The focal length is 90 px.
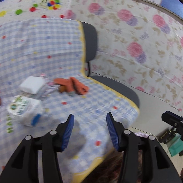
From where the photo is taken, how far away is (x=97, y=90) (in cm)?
39.0

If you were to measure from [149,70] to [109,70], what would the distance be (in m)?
0.31

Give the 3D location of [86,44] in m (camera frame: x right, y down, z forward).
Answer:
(-0.031, -0.278, 0.455)

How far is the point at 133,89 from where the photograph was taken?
24.69 inches

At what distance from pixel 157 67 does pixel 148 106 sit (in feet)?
1.09

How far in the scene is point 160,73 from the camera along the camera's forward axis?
0.47m

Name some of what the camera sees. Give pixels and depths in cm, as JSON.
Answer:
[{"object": "checked cloth", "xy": [90, 107], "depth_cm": 28.4}, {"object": "white block", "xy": [31, 85], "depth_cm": 26.5}, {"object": "white milk carton", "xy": [24, 110], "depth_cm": 16.7}]

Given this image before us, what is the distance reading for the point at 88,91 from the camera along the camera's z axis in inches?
14.63

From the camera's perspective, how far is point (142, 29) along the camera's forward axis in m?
0.40

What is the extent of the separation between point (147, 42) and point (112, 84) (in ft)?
1.32

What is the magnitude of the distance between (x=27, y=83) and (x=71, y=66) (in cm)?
26.1

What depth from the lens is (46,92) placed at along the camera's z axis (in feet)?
0.89

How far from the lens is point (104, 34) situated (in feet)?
1.78

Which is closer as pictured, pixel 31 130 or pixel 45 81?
pixel 31 130

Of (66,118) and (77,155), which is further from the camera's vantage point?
(66,118)

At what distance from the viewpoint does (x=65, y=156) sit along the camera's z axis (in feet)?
0.47

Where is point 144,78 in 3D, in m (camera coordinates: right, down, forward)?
(0.396, -0.100, 0.550)
